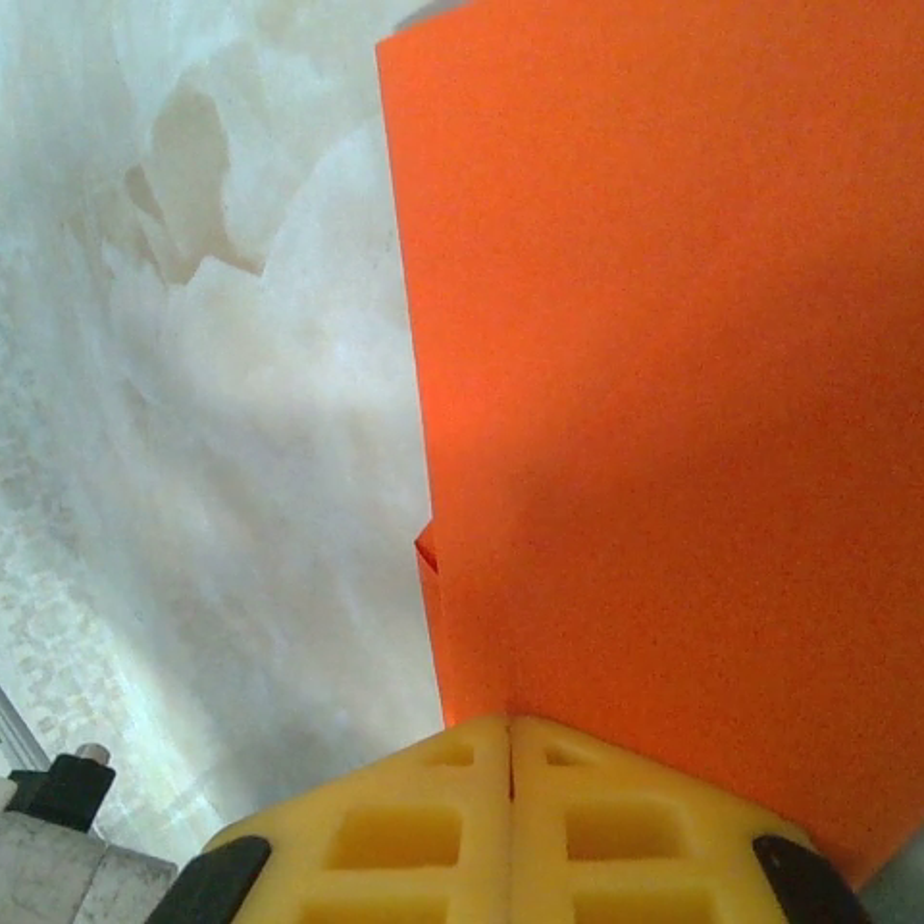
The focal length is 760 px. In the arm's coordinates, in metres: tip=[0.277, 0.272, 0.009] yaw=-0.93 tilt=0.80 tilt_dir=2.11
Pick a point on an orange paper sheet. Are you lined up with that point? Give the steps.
Orange paper sheet: pixel (763, 268)
Spot straight below the gripper: (520, 748)
Error right in the picture ≈ 0.025 m
Error up in the picture ≈ 0.060 m
Picture right, in the arm's axes = (cos(yaw), sin(yaw)) = (cos(-0.93), sin(-0.93)) = (0.598, -0.802)
Picture up, in the arm's axes = (-sin(yaw), cos(yaw)) = (0.802, 0.598)
Move = error right × picture right + error up × picture up = 0.025 × (0.598, -0.802) + 0.060 × (0.802, 0.598) = (0.063, 0.016) m
Goal = tip + move = (0.277, 0.272) + (0.063, 0.016) = (0.340, 0.288) m
Distance to move = √(0.063² + 0.016²) = 0.065 m
Lined up (within 0.02 m)? 0.065 ≥ 0.02, so no
